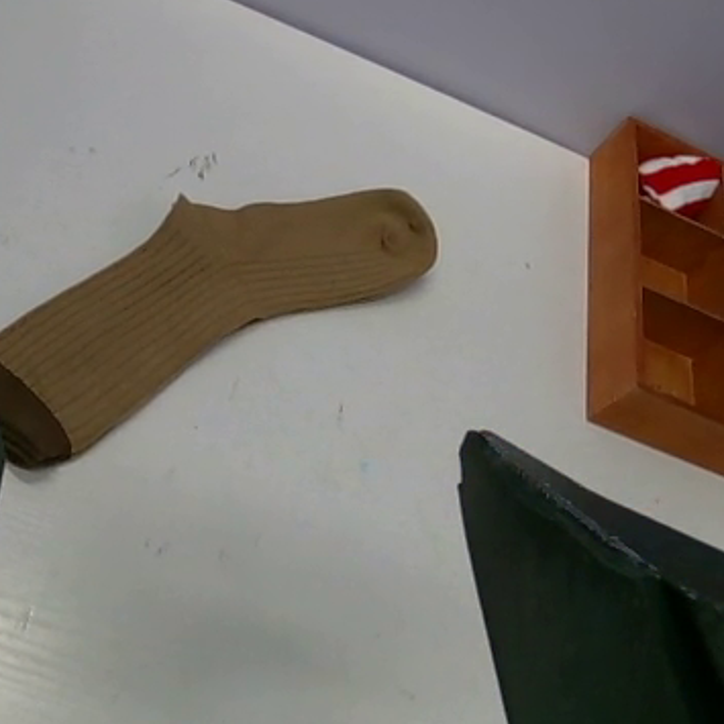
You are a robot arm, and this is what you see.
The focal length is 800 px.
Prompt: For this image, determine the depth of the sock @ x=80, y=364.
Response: 16.4 in

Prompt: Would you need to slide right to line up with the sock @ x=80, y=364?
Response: no

